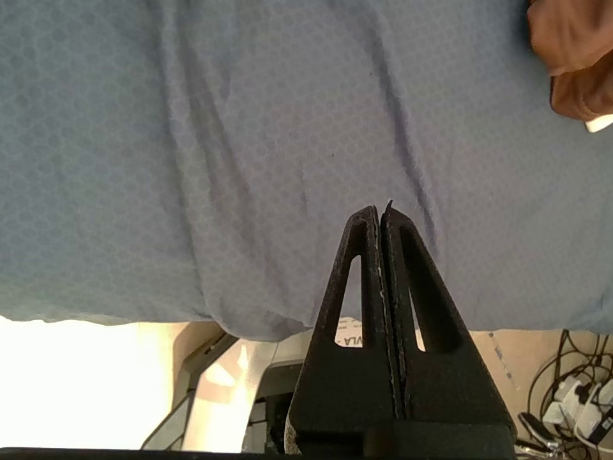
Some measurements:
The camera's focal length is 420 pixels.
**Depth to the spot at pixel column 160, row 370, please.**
Approx. 818 mm

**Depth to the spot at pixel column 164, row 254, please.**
Approx. 237 mm

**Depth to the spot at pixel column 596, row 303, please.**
Approx. 374 mm

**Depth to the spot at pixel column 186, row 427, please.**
Approx. 609 mm

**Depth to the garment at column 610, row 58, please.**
Approx. 279 mm

